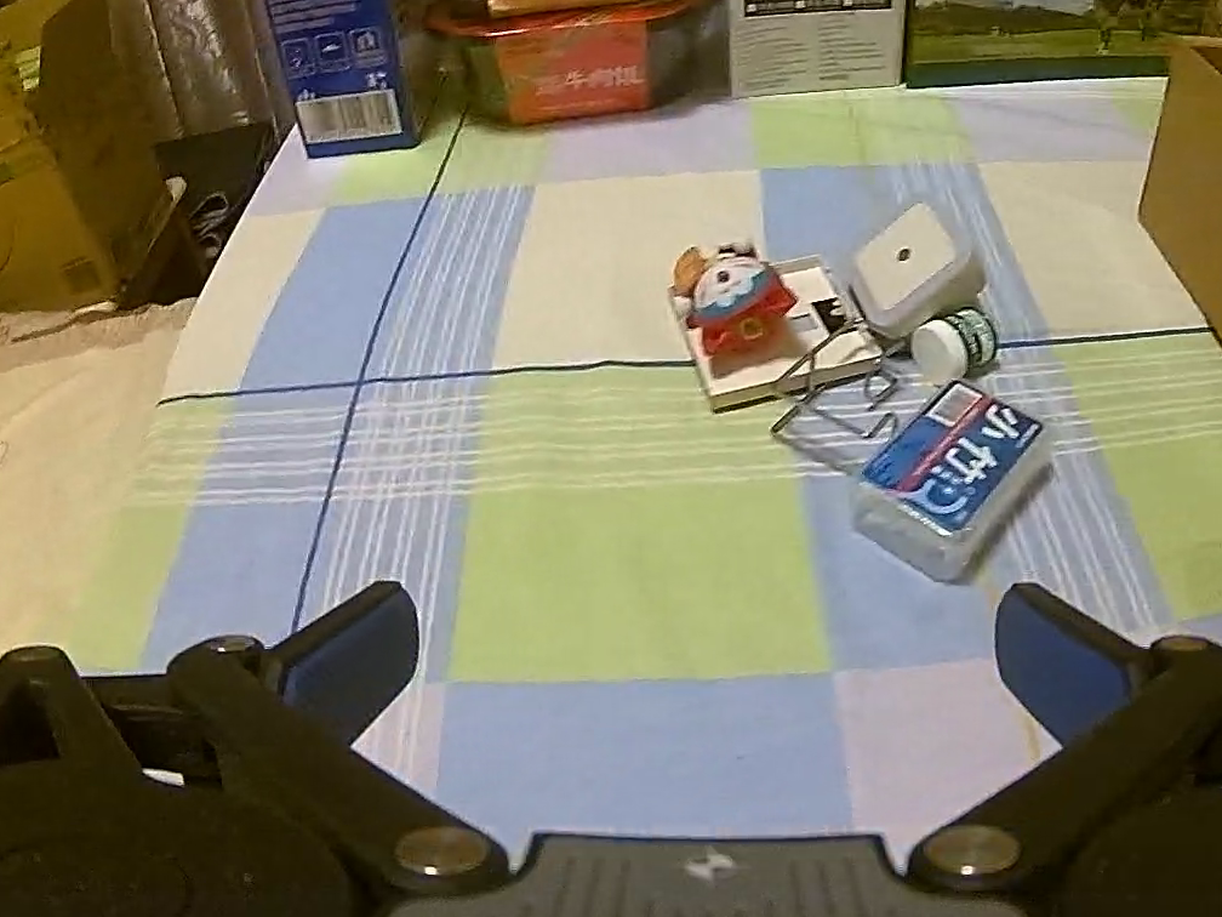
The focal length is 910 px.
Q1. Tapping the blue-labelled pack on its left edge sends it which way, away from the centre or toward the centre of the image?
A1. away from the centre

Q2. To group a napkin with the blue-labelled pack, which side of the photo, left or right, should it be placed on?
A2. right

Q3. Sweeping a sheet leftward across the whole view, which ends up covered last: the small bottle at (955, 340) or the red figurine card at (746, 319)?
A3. the red figurine card

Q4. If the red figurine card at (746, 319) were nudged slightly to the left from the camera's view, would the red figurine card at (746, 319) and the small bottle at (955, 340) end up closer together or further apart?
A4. further apart

